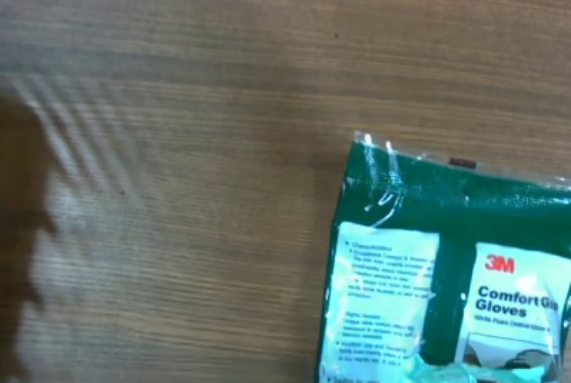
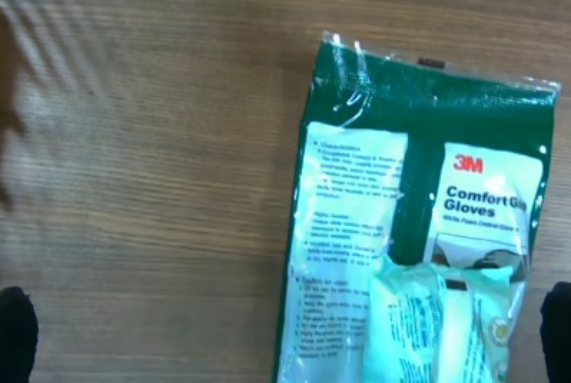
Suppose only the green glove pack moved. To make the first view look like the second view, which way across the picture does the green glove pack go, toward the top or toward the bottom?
Toward the top.
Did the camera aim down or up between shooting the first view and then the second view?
Down.
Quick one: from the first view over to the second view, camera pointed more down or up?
Down.
